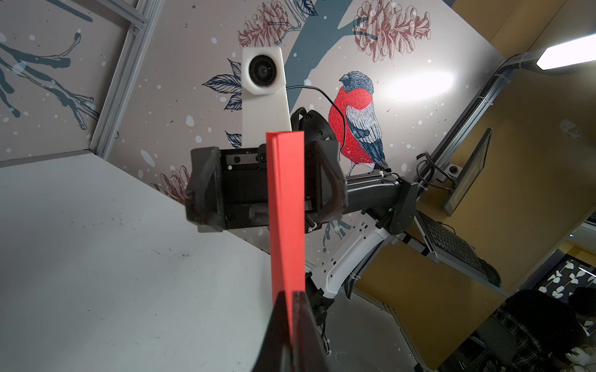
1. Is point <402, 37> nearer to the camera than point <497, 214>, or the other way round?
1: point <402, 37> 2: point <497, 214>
1
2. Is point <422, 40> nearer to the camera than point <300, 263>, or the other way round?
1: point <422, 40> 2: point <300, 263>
2
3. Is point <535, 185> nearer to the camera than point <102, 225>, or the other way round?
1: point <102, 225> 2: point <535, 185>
1
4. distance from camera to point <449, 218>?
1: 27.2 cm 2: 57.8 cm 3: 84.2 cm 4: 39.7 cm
3
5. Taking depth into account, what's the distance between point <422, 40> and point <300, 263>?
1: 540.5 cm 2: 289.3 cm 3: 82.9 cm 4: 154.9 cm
3
